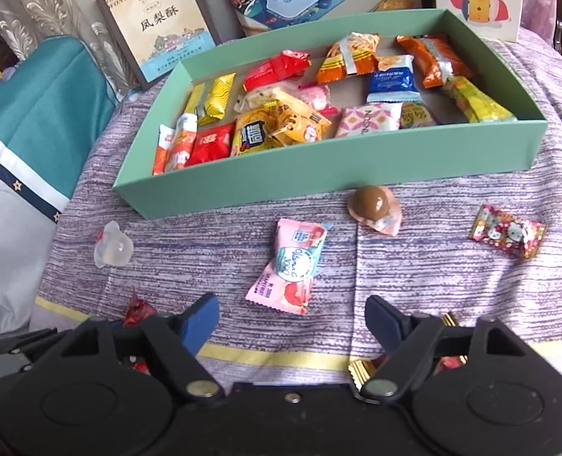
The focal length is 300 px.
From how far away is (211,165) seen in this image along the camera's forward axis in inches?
8.79

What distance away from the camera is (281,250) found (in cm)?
21.8

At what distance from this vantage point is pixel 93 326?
0.076m

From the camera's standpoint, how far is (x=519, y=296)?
154mm

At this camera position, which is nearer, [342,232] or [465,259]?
[465,259]

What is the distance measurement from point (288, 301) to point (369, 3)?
467 millimetres

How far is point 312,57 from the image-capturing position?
0.362 metres

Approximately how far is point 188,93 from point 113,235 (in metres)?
0.241

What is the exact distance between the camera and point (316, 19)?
418 millimetres

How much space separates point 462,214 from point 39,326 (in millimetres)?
458

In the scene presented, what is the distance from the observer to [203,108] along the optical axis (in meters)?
0.336

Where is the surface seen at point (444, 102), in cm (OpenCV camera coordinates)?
(16.4, -12.6, 25.6)

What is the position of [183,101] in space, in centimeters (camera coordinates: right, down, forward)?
(-13.6, -17.5, 38.1)

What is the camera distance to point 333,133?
0.900 feet

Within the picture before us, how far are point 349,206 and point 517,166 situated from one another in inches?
6.07

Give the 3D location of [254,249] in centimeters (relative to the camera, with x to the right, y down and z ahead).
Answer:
(-2.1, 1.7, 24.1)

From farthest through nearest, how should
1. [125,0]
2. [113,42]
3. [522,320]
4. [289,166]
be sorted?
1. [113,42]
2. [125,0]
3. [289,166]
4. [522,320]

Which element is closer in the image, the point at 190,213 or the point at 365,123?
the point at 365,123

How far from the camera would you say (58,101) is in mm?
382

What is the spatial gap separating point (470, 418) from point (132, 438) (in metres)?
0.061

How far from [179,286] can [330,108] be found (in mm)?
219

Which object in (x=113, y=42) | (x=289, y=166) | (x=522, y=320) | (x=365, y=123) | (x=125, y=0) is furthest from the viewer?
(x=113, y=42)
